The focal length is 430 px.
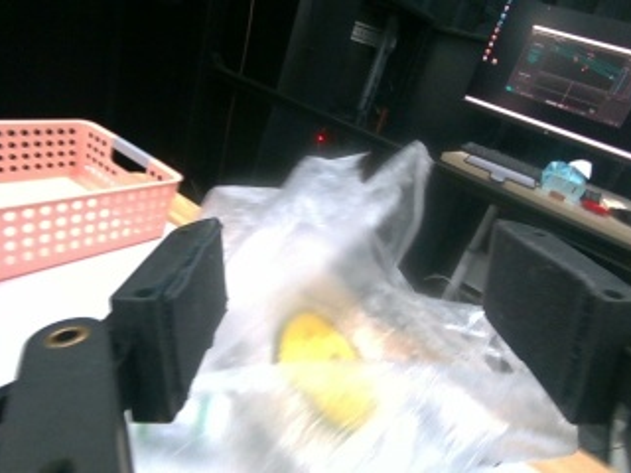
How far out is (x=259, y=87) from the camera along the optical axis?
135.5 cm

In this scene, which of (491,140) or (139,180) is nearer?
(139,180)

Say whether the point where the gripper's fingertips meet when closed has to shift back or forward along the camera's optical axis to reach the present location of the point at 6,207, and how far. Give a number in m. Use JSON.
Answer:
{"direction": "forward", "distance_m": 0.257}

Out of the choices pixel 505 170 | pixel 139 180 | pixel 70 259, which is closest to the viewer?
pixel 70 259

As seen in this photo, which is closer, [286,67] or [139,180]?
[139,180]

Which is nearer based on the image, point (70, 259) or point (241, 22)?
point (70, 259)

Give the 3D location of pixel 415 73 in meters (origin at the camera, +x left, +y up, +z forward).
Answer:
(-0.459, 0.750, 1.964)

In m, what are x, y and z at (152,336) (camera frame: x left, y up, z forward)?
(0.026, -0.016, 0.069)

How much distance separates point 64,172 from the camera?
60.2 centimetres

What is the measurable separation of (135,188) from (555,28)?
1423 mm

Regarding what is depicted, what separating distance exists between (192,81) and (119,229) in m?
1.165

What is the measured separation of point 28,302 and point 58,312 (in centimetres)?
2.9

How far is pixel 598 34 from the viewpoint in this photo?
4.192 ft

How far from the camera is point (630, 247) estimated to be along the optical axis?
898 mm

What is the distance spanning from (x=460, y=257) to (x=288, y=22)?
41.06 inches

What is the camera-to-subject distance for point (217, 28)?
143.8 centimetres

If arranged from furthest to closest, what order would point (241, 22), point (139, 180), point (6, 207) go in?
point (241, 22) → point (139, 180) → point (6, 207)

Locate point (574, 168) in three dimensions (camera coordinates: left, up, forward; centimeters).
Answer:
(-71.7, 18.8, 116.9)

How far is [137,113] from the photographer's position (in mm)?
1501

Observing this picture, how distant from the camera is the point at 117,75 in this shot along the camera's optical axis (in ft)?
4.617

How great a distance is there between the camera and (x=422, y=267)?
1802 mm

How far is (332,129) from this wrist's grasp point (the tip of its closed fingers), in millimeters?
1166

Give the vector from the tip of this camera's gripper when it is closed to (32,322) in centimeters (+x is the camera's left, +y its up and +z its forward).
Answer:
(25.4, -6.8, 25.8)

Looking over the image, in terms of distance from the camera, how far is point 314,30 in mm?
1437

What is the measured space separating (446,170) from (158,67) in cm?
105.1

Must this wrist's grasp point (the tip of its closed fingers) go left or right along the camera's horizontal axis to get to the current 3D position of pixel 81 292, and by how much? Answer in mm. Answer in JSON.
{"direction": "left", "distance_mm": 238}

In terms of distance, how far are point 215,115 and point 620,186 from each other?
1.371 metres
